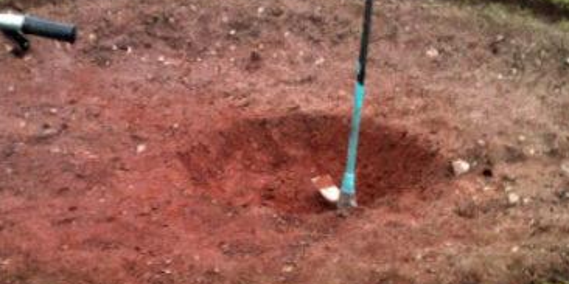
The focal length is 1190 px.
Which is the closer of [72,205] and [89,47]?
[72,205]

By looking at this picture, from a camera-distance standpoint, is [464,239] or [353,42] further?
[353,42]

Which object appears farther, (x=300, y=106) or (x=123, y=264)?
(x=300, y=106)

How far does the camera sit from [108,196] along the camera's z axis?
4.70 metres

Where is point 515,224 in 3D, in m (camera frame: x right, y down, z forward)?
(0.86, 0.31, 4.47)

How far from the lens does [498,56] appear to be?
20.1 ft

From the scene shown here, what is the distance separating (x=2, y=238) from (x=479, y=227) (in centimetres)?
175

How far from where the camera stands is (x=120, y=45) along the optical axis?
6285 millimetres

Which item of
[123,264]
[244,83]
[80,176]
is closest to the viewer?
[123,264]

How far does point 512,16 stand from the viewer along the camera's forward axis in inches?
260

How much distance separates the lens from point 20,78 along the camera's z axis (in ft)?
19.3

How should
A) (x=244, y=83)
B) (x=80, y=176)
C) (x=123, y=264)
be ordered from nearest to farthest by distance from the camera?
(x=123, y=264)
(x=80, y=176)
(x=244, y=83)

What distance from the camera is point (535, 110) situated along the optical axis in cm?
554

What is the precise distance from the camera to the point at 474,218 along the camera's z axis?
14.9 ft

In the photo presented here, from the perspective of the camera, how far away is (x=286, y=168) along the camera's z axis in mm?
5266

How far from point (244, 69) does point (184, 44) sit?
45 centimetres

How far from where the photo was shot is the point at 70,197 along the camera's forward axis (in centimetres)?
469

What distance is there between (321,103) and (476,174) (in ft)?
3.35

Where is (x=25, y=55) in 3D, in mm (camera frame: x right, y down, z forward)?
(-1319, -443, 6071)

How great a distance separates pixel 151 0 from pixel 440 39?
168 centimetres

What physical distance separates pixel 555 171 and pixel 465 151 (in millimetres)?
410

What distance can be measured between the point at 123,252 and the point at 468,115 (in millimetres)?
1971

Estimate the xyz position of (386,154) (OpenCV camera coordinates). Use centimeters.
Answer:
(45, 5, 527)
